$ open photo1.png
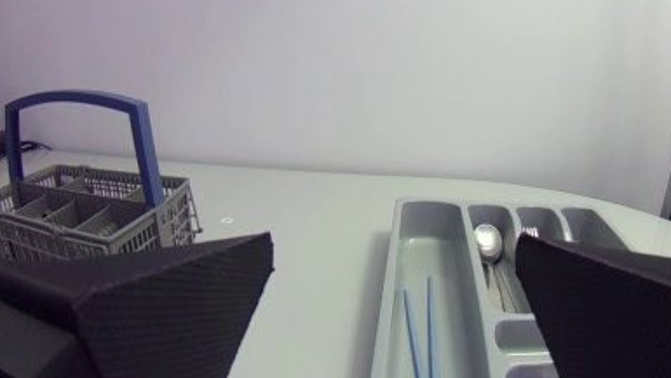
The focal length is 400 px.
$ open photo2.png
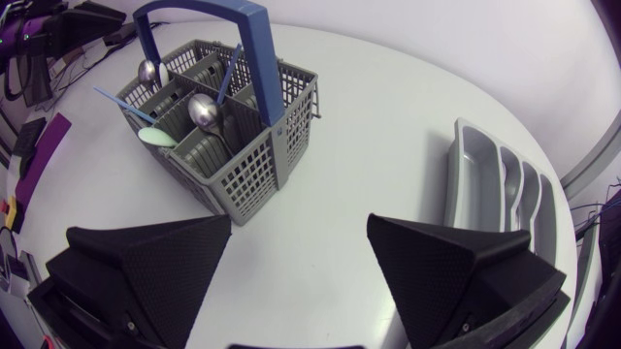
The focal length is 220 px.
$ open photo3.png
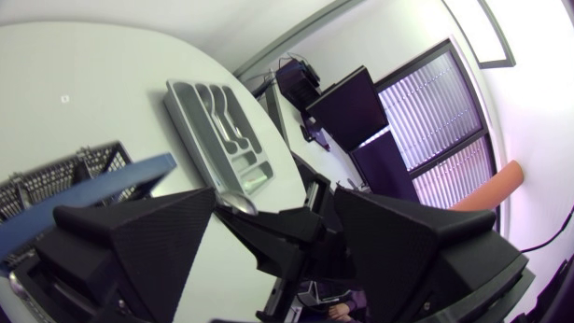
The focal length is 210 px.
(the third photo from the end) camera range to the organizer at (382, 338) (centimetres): 28.4
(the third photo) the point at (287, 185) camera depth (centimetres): 81.7
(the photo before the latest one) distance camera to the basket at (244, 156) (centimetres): 15.8
